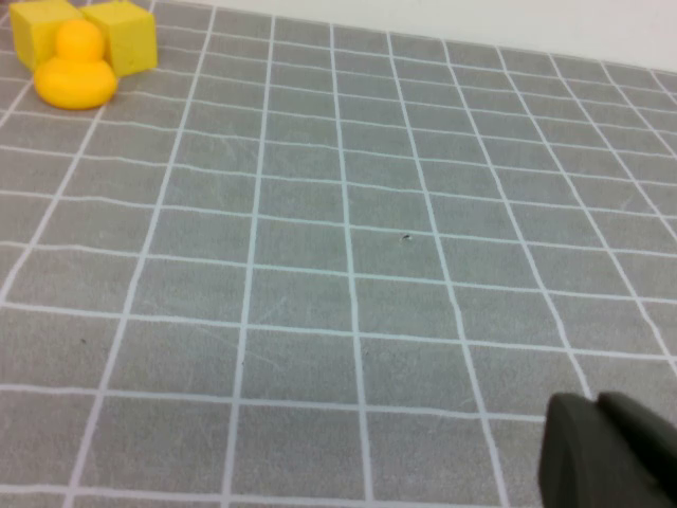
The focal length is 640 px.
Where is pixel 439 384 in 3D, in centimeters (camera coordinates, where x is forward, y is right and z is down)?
(27.8, 4.4, 5.0)

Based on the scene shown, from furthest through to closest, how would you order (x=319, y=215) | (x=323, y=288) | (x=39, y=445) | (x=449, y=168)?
(x=449, y=168)
(x=319, y=215)
(x=323, y=288)
(x=39, y=445)

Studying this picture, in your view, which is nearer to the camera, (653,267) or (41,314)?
(41,314)

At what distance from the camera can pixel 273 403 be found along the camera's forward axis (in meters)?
0.256

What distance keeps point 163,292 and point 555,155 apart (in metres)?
0.299

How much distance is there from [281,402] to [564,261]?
191 millimetres

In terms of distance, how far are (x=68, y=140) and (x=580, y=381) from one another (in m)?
0.302

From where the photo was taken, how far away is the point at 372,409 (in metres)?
0.262

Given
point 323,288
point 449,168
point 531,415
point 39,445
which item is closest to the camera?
point 39,445

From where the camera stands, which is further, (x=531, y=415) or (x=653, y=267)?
(x=653, y=267)

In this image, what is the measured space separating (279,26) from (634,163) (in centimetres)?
30.3

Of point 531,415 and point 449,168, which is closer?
point 531,415

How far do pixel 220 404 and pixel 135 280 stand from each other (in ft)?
0.258

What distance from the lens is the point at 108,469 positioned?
22.4 cm

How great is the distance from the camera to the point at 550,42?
59.5cm

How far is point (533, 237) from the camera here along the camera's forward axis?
14.76 inches

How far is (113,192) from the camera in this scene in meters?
0.341

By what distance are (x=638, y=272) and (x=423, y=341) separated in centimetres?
15.0

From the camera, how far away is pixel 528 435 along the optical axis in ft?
0.872

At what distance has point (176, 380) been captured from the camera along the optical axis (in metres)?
0.256

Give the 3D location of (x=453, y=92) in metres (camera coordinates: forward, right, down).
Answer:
(0.507, 0.092, -0.138)

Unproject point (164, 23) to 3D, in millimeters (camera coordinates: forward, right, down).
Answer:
(514, -137, -194)

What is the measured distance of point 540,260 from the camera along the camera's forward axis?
358 mm
